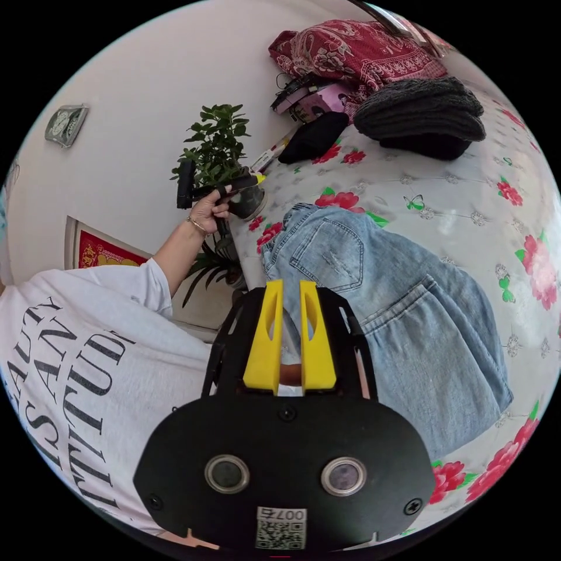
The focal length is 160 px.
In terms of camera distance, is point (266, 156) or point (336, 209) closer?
point (336, 209)

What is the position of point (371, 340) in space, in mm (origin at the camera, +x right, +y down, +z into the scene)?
(136, 82, 218)

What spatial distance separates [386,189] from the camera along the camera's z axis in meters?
0.30

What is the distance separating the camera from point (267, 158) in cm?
78.1

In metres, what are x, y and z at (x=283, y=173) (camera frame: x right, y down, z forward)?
(0.009, -0.525, 0.657)

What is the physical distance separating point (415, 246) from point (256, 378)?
0.29 m

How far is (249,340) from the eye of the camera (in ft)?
0.25

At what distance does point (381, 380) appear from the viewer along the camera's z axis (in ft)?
0.62

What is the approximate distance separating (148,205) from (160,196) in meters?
0.11

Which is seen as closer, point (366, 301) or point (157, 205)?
point (366, 301)

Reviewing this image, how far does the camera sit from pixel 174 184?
0.77 m

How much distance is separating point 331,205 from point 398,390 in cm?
42.7

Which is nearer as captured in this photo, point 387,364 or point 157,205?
point 387,364

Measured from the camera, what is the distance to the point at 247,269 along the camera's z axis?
21.90 inches

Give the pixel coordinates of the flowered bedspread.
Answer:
(444, 204)

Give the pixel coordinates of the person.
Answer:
[76, 362]

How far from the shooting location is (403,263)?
0.22 meters

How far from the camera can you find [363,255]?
0.27m

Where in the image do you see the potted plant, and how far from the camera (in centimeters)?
(219,146), 43.9 centimeters

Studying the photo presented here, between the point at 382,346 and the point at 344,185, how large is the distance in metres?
0.41
